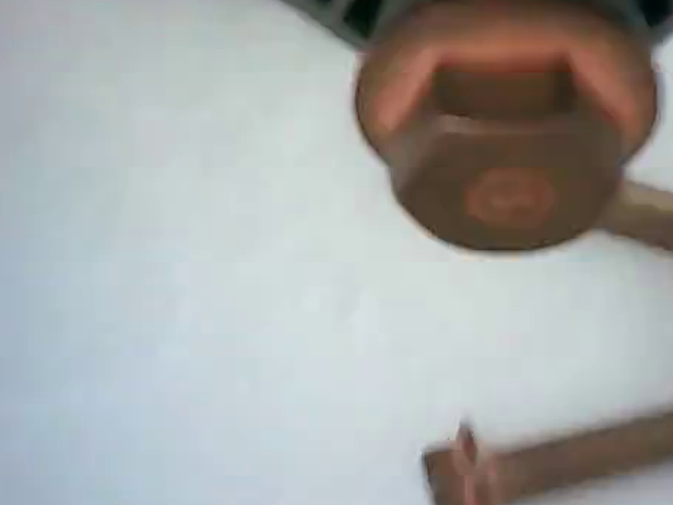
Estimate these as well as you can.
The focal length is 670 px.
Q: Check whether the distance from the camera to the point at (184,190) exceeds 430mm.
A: No.
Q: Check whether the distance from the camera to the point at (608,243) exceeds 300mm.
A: No.
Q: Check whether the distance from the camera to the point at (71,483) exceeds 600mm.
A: No.
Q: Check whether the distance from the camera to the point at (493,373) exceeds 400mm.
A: No.
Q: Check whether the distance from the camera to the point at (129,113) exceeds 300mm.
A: No.
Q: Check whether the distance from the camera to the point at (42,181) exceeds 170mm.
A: Yes.
